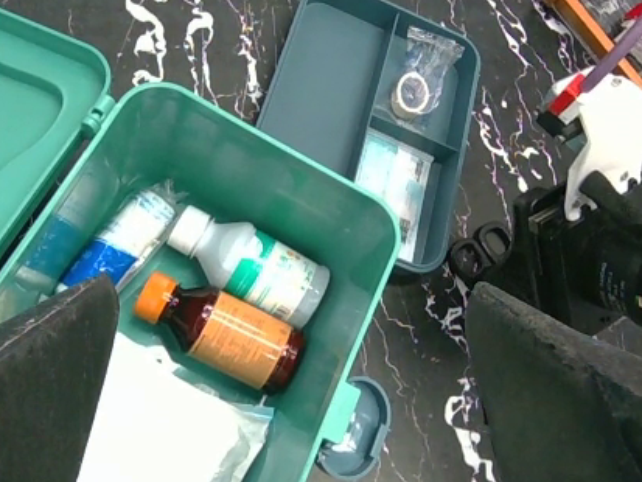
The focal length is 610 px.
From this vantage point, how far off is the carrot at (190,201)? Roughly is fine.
I don't see a carrot.
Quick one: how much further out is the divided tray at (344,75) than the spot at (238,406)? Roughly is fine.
Depth difference is 15cm.
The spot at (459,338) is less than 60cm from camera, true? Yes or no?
yes
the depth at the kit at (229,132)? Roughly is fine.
I'd say 31cm.
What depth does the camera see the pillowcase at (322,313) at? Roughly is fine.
I can't tell, because I don't see any pillowcase.
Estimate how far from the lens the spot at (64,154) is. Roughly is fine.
It's 28cm away.
